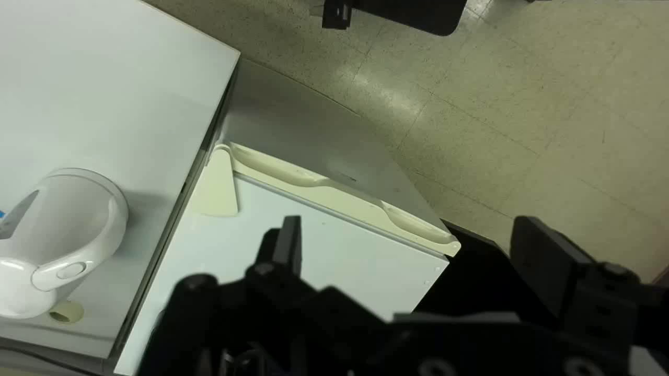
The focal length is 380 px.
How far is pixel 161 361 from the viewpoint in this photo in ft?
0.26

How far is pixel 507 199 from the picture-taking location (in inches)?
69.97

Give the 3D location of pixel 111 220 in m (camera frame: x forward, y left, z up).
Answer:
(0.684, 0.398, -0.056)

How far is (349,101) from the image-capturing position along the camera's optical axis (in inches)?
57.63

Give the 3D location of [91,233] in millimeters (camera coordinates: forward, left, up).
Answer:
(665, 423, -77)

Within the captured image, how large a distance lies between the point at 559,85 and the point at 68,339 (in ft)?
6.05

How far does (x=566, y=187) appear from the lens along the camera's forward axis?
5.914 feet

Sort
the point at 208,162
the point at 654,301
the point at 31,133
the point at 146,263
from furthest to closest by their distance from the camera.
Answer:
the point at 146,263
the point at 31,133
the point at 208,162
the point at 654,301

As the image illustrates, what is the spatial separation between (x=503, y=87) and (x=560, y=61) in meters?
0.24

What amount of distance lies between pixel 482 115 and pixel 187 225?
4.376 feet

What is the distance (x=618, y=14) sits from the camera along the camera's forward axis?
4.861 ft

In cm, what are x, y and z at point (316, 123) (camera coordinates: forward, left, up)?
(94.9, 4.6, 16.2)

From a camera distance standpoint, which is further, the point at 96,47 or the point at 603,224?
the point at 603,224

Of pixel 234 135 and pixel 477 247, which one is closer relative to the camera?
pixel 234 135

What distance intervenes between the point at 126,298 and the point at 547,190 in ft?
5.73

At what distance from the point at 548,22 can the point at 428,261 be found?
1.25 meters

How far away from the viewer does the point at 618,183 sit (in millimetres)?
1837

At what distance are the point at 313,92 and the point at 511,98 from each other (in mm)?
816

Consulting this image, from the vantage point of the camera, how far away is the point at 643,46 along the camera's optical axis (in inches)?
61.19

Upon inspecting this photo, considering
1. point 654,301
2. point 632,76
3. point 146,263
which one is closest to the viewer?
point 654,301

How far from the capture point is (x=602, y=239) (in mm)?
1981

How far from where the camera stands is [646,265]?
6.948ft

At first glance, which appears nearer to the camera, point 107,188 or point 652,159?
point 107,188
